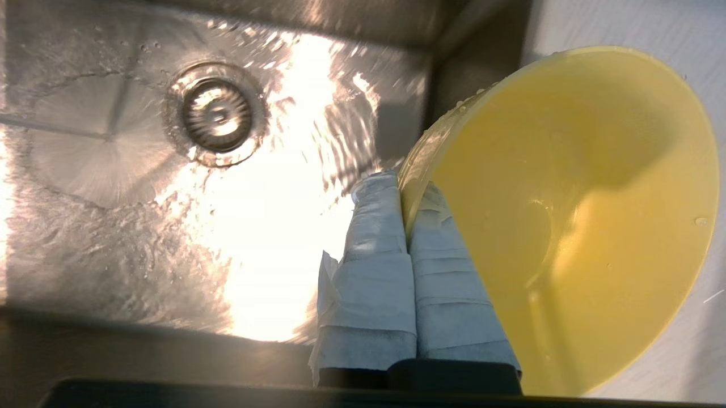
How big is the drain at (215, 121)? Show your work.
Real span: about 12.3 cm
Edges: (215, 63), (215, 165)
Apparent span = 165 - 63 = 102 px
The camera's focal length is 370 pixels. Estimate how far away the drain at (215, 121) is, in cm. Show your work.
Distance from the camera = focal length * real span / apparent span = 370 * 12.3 / 102 = 44.6 cm
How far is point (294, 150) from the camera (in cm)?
45.1
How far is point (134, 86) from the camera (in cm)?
42.9
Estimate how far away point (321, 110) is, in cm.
45.0
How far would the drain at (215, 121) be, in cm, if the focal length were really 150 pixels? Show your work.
Distance from the camera = focal length * real span / apparent span = 150 * 12.3 / 102 = 18.1 cm
